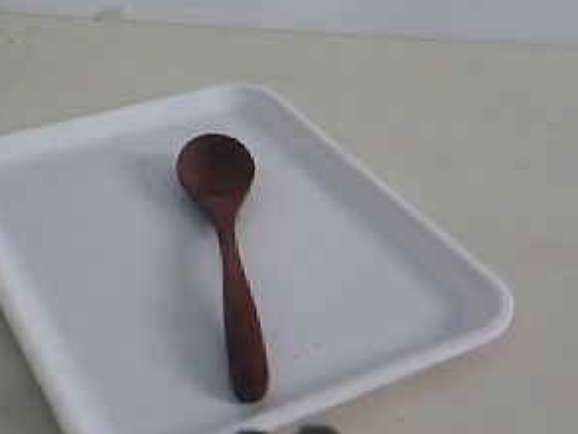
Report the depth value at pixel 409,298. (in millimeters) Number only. 434
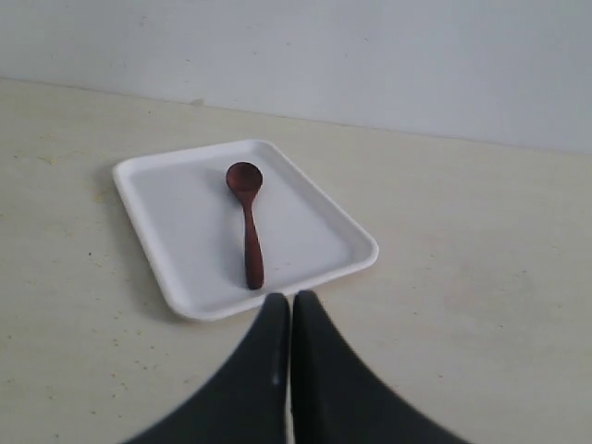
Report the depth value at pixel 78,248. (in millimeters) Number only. 404
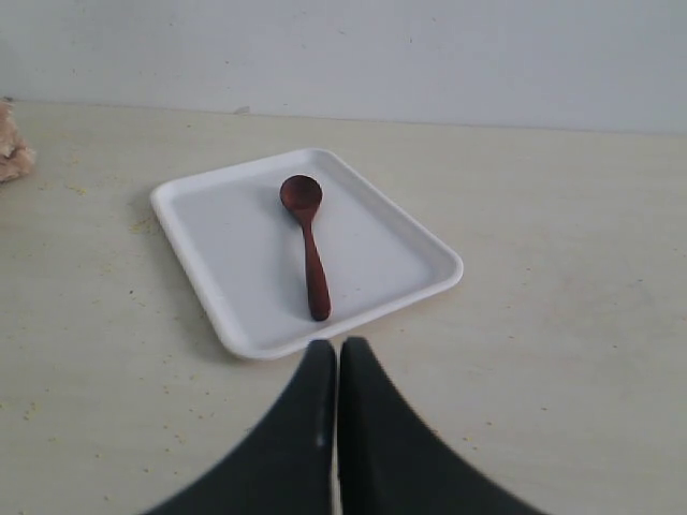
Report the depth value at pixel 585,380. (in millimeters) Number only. 341
